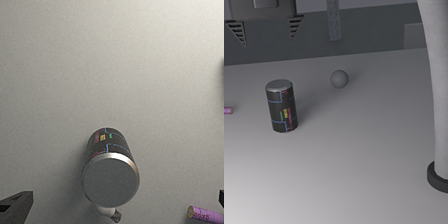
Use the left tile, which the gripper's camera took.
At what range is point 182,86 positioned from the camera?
13.01 inches

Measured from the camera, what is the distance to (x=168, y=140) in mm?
344

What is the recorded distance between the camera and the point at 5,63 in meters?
0.31

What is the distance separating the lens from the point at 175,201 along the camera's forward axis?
364 millimetres

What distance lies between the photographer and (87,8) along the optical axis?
303mm

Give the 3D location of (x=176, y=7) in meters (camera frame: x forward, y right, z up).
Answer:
(0.310, 0.100, 0.161)

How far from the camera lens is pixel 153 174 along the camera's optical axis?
1.158 ft

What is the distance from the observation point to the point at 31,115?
12.78 inches

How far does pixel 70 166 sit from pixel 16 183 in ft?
0.32

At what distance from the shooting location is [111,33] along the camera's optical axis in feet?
1.02

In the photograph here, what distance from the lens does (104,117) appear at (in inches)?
13.05

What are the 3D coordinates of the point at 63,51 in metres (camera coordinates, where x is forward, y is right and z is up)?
(0.311, -0.074, 0.094)

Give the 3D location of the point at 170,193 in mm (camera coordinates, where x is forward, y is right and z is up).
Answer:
(361, 105, -145)
